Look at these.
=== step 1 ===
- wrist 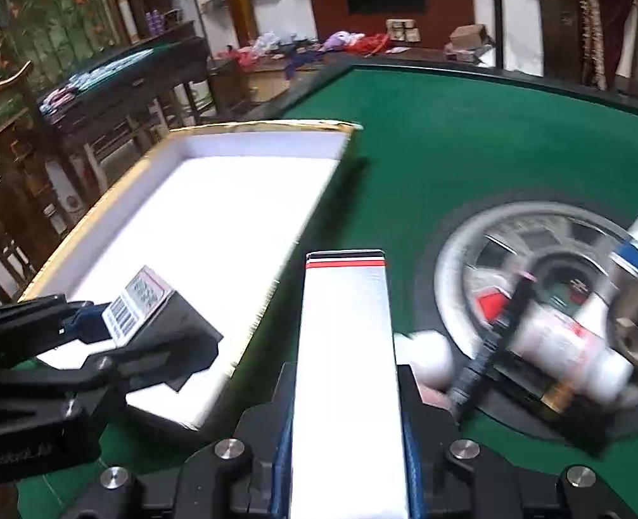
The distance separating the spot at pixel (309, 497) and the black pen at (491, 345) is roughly 15.9 cm.
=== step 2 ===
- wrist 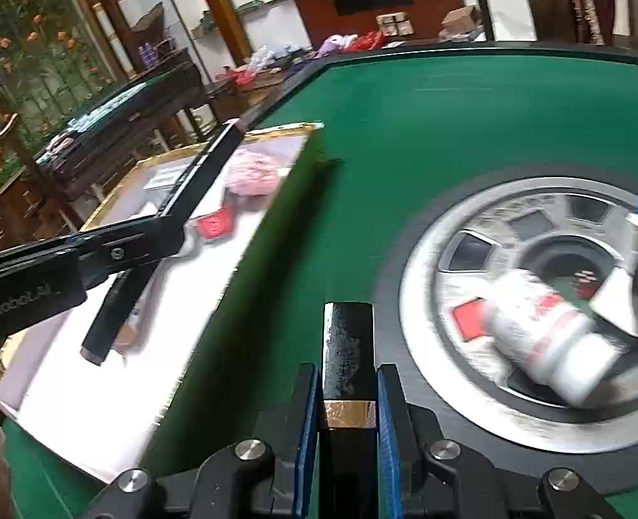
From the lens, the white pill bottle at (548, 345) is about 13.4 cm away.
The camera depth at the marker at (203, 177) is 19.5 cm.
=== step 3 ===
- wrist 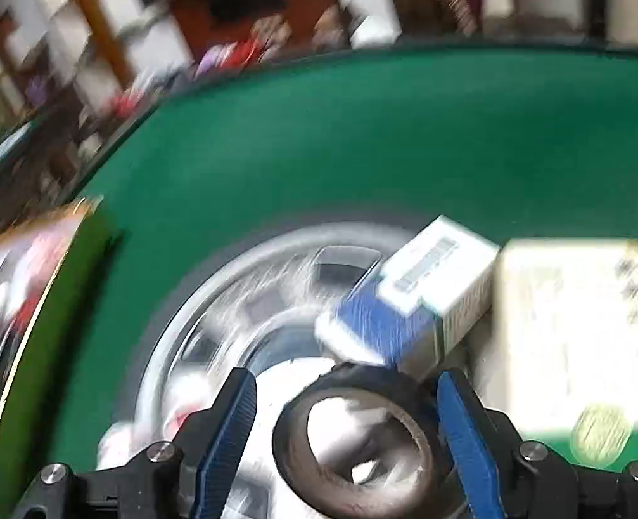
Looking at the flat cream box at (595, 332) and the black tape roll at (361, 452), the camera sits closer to the flat cream box.
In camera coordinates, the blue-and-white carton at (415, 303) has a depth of 14.3 cm.
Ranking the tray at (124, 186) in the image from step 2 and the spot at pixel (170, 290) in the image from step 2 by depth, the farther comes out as the tray at (124, 186) in the image from step 2.
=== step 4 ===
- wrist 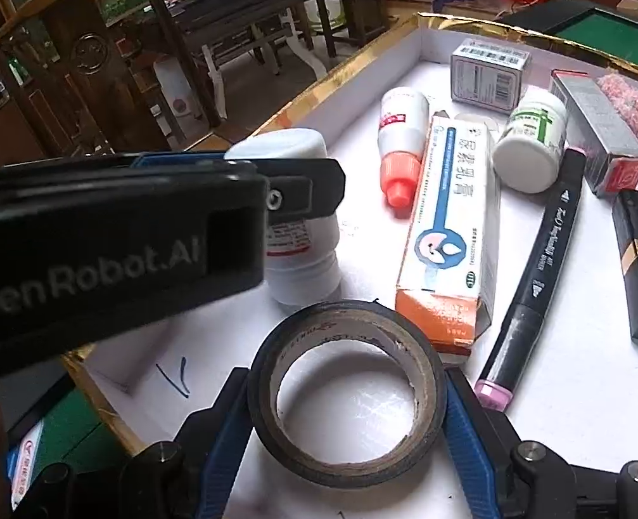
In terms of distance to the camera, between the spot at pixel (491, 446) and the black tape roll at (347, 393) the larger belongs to the black tape roll at (347, 393).
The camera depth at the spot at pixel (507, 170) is 16.9 cm.
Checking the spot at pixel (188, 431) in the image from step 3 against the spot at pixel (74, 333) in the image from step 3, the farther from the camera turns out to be the spot at pixel (74, 333) in the image from step 3.
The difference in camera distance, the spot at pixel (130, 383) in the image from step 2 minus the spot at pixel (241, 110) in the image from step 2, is -215.1 cm.
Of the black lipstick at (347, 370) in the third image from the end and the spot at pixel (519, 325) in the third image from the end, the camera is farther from the spot at pixel (519, 325) in the third image from the end.
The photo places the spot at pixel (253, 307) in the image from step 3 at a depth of 21.7 cm.
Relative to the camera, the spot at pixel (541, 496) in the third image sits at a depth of 5.6 cm.
